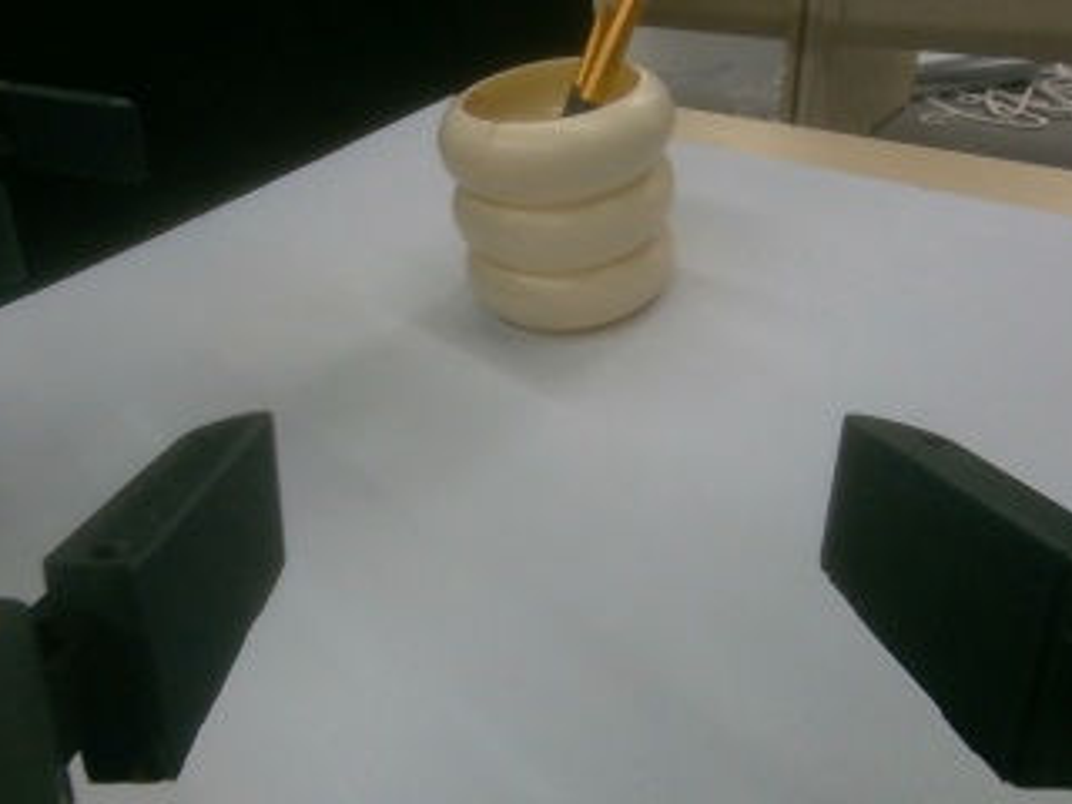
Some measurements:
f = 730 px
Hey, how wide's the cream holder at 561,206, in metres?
0.095 metres
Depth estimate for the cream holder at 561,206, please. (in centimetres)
30.2 centimetres
